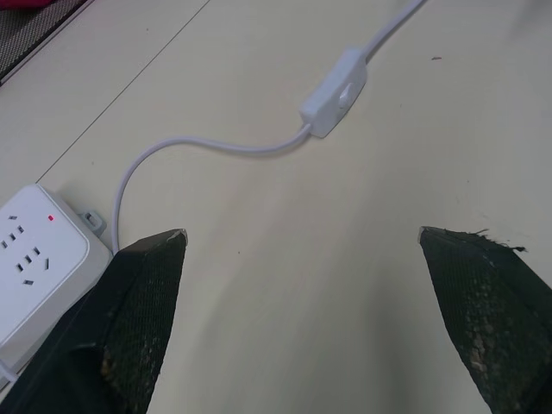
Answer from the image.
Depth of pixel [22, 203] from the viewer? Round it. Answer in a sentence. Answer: The camera sees pixel [22, 203] at a depth of 23 cm.
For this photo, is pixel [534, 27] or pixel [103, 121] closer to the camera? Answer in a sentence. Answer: Of pixel [534, 27] and pixel [103, 121], the one in front from the camera's view is pixel [534, 27].
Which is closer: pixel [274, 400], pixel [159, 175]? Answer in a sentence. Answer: Looking at pixel [274, 400] and pixel [159, 175], what sits nearer the lens is pixel [274, 400].
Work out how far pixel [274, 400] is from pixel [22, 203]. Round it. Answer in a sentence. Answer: Measured in 3D, the distance from pixel [274, 400] to pixel [22, 203] is 21 cm.
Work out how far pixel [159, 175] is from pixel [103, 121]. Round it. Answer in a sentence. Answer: The distance separating pixel [159, 175] and pixel [103, 121] is roughly 10 cm.
